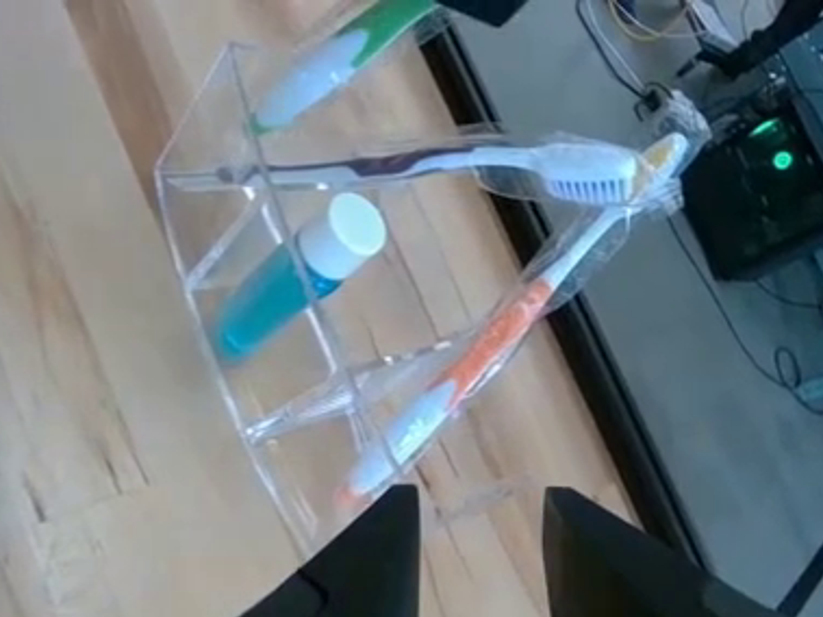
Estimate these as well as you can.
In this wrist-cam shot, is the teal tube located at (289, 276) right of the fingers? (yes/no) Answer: No.
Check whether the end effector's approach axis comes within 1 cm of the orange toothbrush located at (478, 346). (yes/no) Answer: No.
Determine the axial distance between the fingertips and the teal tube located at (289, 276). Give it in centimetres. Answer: 14.7 cm ahead.
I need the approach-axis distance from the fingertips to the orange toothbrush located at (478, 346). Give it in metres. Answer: It's 0.154 m.
